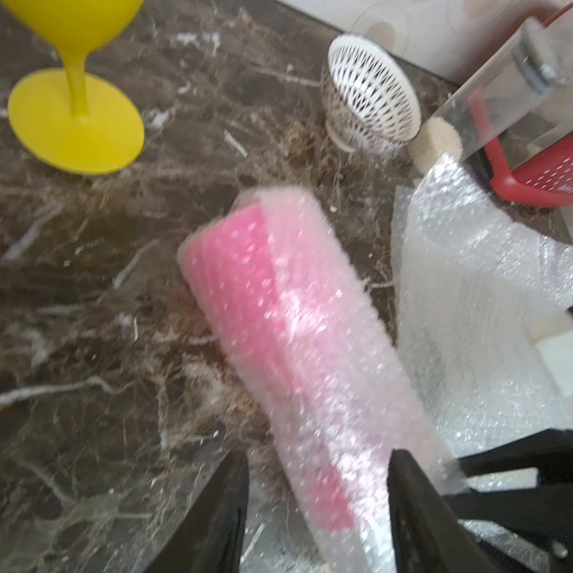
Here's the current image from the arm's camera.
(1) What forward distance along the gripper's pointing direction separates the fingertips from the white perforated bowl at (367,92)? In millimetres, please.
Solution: Approximately 341 millimetres
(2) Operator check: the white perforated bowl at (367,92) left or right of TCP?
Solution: Right
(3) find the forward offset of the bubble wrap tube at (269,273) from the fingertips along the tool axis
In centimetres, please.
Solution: Approximately 9.6 centimetres
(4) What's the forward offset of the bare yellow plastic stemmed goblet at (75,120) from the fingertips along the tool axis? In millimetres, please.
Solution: Approximately 177 millimetres
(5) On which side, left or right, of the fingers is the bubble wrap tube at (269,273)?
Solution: Left
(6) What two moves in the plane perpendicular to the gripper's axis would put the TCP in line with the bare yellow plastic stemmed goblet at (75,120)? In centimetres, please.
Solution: 16.3 centimetres to the left; 8.3 centimetres up
